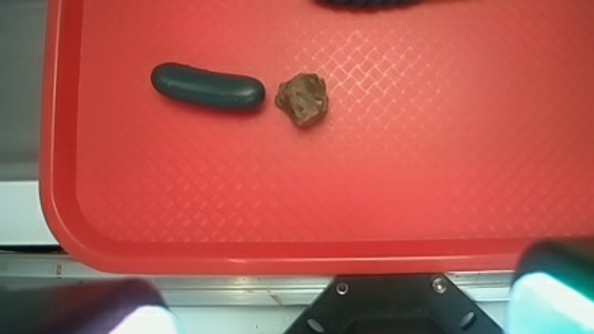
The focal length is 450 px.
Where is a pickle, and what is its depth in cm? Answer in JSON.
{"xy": [208, 86], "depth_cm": 27.4}
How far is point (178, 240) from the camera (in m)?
0.288
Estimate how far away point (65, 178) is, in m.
0.284
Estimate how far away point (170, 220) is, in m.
0.288
